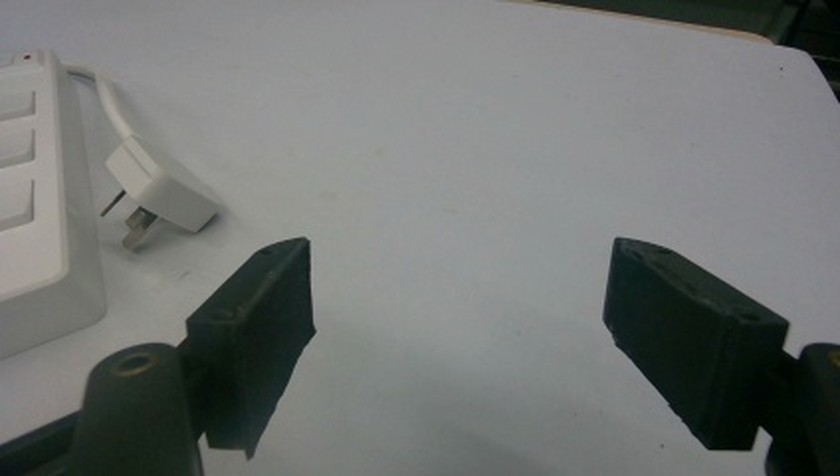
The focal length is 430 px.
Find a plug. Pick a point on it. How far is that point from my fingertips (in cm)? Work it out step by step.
Where the fingertips would meet: pixel (453, 262), depth ≈ 11.2 cm
Plug: pixel (161, 185), depth ≈ 16.2 cm
Forward = object depth − fingertip depth = 16.2 − 11.2 = 5.0 cm
Right of the fingertips ≈ -10.6 cm
Down from the fingertips ≈ -2.6 cm
Distance = √(forward² + right² + down²) = √(5.0² + (-10.6)² + (-2.6)²) = 12.0 cm
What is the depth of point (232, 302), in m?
0.07
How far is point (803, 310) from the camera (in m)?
0.16
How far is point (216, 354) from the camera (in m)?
0.07
